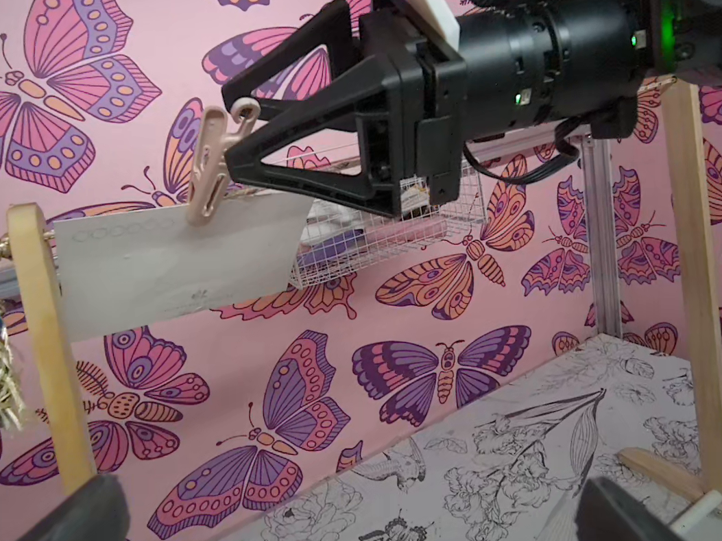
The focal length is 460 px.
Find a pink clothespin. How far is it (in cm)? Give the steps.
Location: (212, 178)
Edges: (186, 217), (237, 100)
Size in the image = √((237 − 186)² + (217 − 100)²) = 128 px
Actual size ≈ 6.5 cm
Depth = focal length × actual size ÷ size in the image = 460 × 6.5 ÷ 128 = 23.4 cm
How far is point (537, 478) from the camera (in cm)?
61.8
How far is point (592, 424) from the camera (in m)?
0.696
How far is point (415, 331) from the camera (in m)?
0.775
